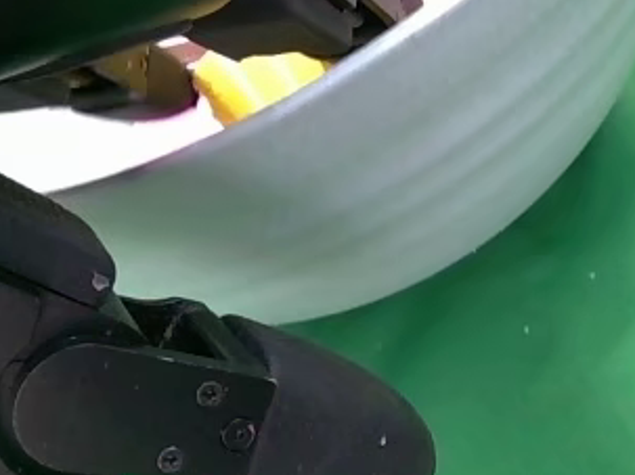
Distance to pixel <617, 128> exceeds distance to pixel <5, 199> by how much? Measure in centimetres.
11.1 cm

Out of pixel <55, 47> and pixel <332, 214>, which one is the farther away?
Pixel <332, 214>

Find the depth of pixel <514, 95>. Measure in centimetres.
13.2 cm

What's the as-the-crow-flies distance from pixel <5, 199> to pixel <332, 214>? Measure in centimetres.
5.1 cm

Verify: pixel <317, 195> has smaller depth from the camera than pixel <30, 344>. True or false?
False

Next, the distance between pixel <55, 47> and pixel <514, 95>. Measure in centimetres.
7.7 cm

